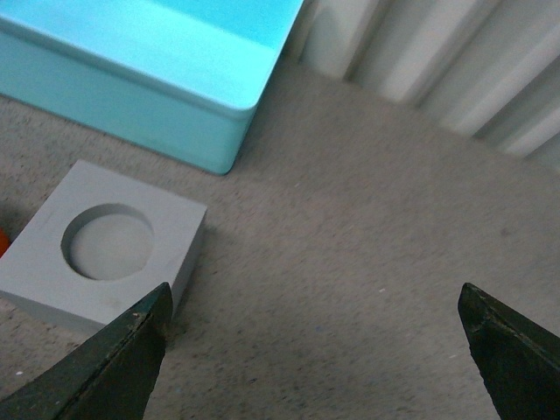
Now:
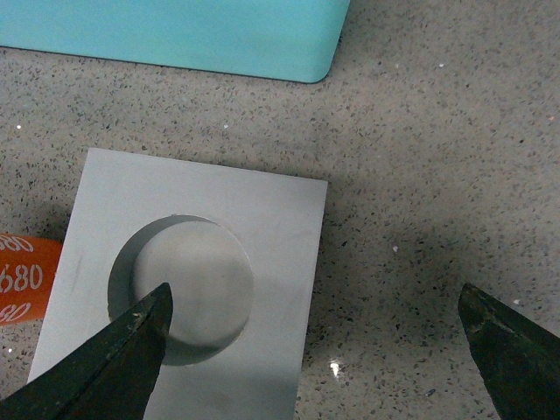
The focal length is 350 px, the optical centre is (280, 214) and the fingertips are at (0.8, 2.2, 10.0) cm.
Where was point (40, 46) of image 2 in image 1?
[41, 105]
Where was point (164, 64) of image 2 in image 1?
[124, 138]
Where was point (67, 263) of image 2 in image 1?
[42, 213]
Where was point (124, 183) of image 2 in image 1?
[93, 181]
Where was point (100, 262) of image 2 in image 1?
[65, 216]
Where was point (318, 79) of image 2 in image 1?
[221, 172]
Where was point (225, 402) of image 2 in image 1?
[117, 304]
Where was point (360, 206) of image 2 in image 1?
[231, 251]
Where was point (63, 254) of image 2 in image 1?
[41, 208]
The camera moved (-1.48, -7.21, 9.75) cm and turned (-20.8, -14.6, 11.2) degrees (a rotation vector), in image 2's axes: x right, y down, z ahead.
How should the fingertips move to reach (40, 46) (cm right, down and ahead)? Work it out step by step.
Same point in image 1: (41, 105)
Lens distortion: small
Corrected for the turn = (41, 105) rotated by (20.8, 14.6, -11.2) degrees = (100, 16)
Parallax in x = 100 - 40 = 60 px
Pixels from centre = 100 - 280 = -180 px
Depth = (focal length * move right - pixels from centre * move ahead) / parallax = (350 * (-1.48) - (-180) * 9.75) / 60 = (-518 - (-1755)) / 60 = 1237 / 60 = 20.6 cm
Right of the camera ≈ -14.3 cm
Down from the camera ≈ -10.1 cm
From the fingertips = (right, down, depth) - fingertips = (-14.3, -10.1, 20.6) - (0.8, 2.2, 10.0) = (-15.1, -12.3, 10.6) cm
Would the fingertips close on that exact spot? no
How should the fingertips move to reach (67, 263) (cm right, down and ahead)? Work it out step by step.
Same point in image 1: (42, 213)
Lens distortion: small
Corrected for the turn = (42, 213) rotated by (20.8, 14.6, -11.2) degrees = (140, 125)
Parallax in y = 125 - 263 = -138 px
Pixels from centre = 125 - 214 = -89 px
Depth = (focal length * move down - pixels from centre * move ahead) / parallax = (350 * (-7.21) - (-89) * 9.75) / (-138) = (-2523.5 - (-867.75)) / (-138) = -1655.75 / (-138) = 12.0 cm
Right of the camera = (x - centre x) * depth / focal length = (67 - 280) * 12.0 / 350 = -7.3 cm
Down from the camera = (y - centre y) * depth / focal length = (263 - 214) * 12.0 / 350 = 1.7 cm
From the fingertips = (right, down, depth) - fingertips = (-7.3, 1.7, 12.0) - (0.8, 2.2, 10.0) = (-8.1, -0.5, 2.0) cm
Would the fingertips close on that exact spot? no
